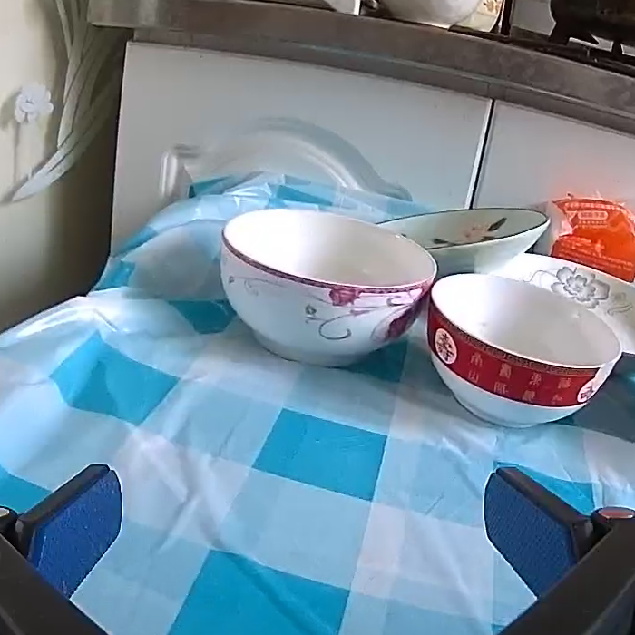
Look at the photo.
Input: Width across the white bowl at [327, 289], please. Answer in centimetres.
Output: 10.7
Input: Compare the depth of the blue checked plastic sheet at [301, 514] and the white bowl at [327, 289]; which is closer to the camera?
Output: blue checked plastic sheet
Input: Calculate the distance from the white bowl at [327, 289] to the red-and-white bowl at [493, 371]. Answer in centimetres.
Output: 9.1
